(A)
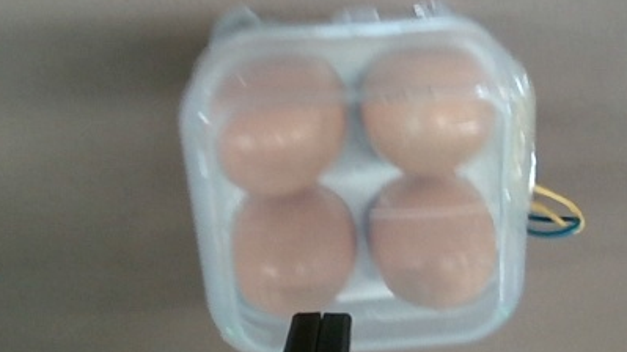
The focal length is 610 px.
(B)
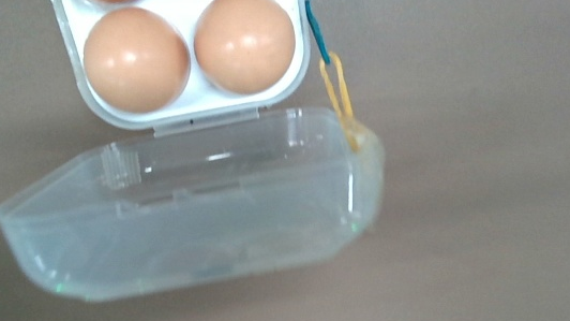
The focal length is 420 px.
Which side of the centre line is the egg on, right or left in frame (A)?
Right
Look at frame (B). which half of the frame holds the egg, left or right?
Left
